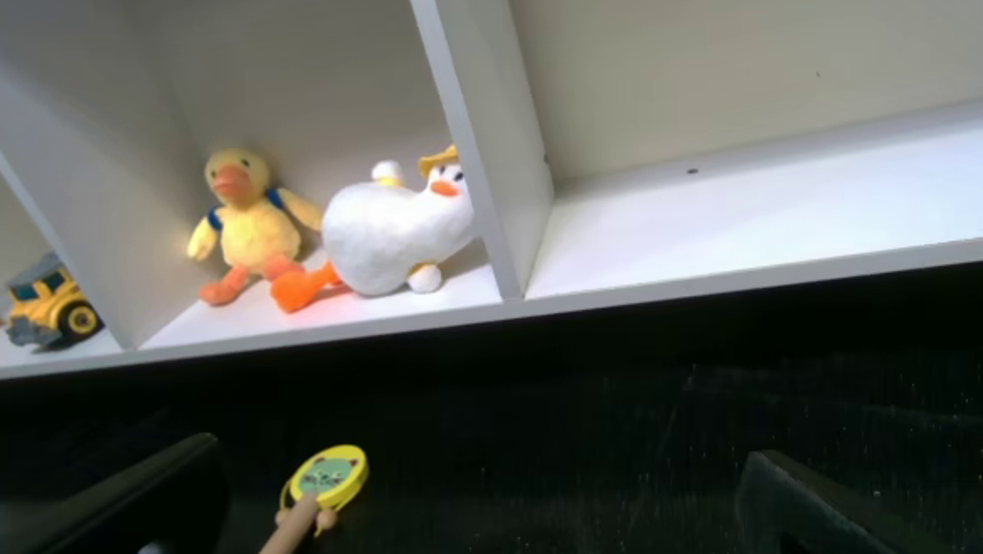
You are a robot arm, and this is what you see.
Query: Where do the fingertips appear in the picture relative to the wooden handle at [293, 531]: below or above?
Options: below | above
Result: above
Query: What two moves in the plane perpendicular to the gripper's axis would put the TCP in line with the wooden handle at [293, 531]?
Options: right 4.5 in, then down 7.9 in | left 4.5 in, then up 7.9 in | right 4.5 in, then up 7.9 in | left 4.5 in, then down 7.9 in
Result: left 4.5 in, then down 7.9 in
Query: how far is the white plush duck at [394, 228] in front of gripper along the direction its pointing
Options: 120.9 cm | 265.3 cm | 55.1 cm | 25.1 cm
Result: 25.1 cm
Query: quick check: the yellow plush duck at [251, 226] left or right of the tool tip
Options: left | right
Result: left
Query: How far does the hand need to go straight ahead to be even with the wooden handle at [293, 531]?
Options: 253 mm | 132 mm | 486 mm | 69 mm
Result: 132 mm
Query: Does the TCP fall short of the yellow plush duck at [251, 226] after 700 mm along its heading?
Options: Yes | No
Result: No
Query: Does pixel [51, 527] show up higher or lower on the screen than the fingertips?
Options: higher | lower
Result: lower
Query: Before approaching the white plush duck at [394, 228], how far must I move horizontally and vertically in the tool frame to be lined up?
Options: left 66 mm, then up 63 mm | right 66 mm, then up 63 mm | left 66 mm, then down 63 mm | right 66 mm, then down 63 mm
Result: left 66 mm, then down 63 mm
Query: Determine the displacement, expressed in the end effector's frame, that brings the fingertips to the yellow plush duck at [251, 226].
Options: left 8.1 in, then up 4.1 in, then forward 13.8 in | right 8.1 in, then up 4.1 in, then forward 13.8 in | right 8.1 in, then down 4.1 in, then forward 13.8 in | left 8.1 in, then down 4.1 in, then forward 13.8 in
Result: left 8.1 in, then down 4.1 in, then forward 13.8 in
